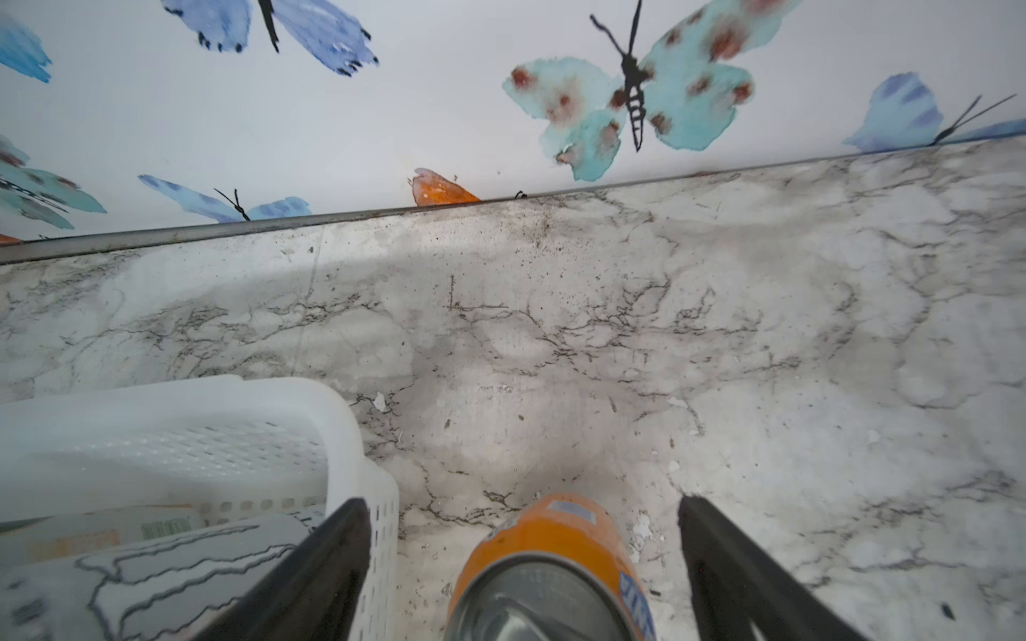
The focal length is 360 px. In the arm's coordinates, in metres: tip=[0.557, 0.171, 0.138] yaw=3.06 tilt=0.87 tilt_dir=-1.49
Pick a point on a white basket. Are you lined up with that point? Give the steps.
White basket: pixel (233, 446)
Spot straight below the gripper: (528, 516)
Error right in the picture ≈ -0.157 m
Error up in the picture ≈ 0.022 m
Picture right, in the arm's axes = (cos(yaw), sin(yaw)) = (cos(3.06), sin(3.06)) = (-0.997, 0.082)
Picture up, in the arm's axes = (-sin(yaw), cos(yaw)) = (-0.082, -0.997)
Move = error right × picture right + error up × picture up = -0.157 × (-0.997, 0.082) + 0.022 × (-0.082, -0.997) = (0.155, -0.035) m
New position = tip + move = (0.557, 0.171) + (0.155, -0.035) = (0.712, 0.136) m
Distance to move = √(0.155² + (-0.035)²) = 0.159 m
Lined up (within 0.02 m)? 0.159 ≥ 0.02, so no
